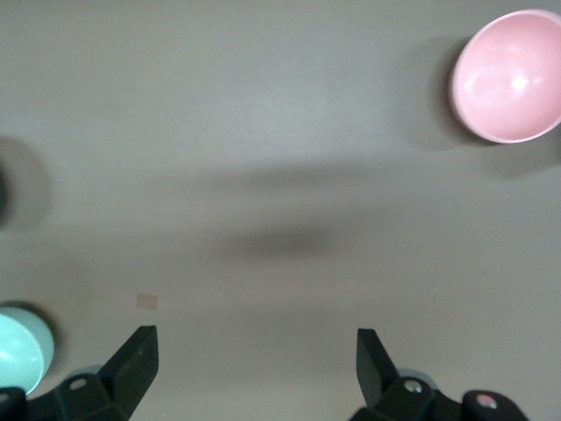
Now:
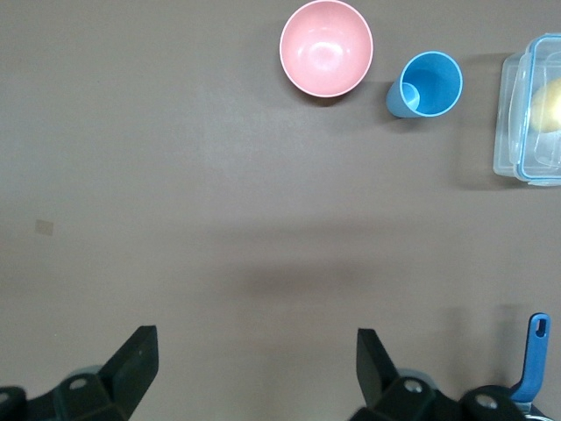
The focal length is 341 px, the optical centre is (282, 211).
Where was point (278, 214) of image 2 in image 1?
[429, 280]
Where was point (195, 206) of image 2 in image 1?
[328, 274]
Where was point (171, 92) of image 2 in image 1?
[299, 137]
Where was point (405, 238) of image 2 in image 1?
out of view
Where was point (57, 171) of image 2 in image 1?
[160, 237]
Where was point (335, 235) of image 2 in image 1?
[498, 303]
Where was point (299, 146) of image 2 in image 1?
[459, 198]
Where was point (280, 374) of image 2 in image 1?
out of view
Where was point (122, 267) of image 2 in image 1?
[239, 344]
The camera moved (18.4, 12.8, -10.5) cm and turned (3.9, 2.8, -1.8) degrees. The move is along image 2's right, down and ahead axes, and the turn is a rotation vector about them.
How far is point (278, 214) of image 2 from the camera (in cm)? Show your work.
Same point in image 1: (429, 280)
Lens distortion: small
Without the rotation = (429, 280) rotated by (-3.9, -2.8, 1.8) degrees = (409, 307)
Disparity in x = 409 - 278 = 131 px
Pixels from centre = 409 - 282 = 127 px
Depth = (focal length * move right - pixels from centre * move ahead) / disparity = (341 * 18.4 - 127 * (-10.5)) / 131 = (6274.4 - (-1333.5)) / 131 = 7607.9 / 131 = 58.1 cm
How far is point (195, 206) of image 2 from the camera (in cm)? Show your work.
Same point in image 1: (328, 274)
Lens distortion: small
Without the rotation = (328, 274) rotated by (-3.9, -2.8, 1.8) degrees = (309, 299)
Disparity in x = 309 - 195 = 114 px
Pixels from centre = 309 - 282 = 27 px
Depth = (focal length * move right - pixels from centre * move ahead) / disparity = (341 * 18.4 - 27 * (-10.5)) / 114 = (6274.4 - (-283.5)) / 114 = 6557.9 / 114 = 57.5 cm
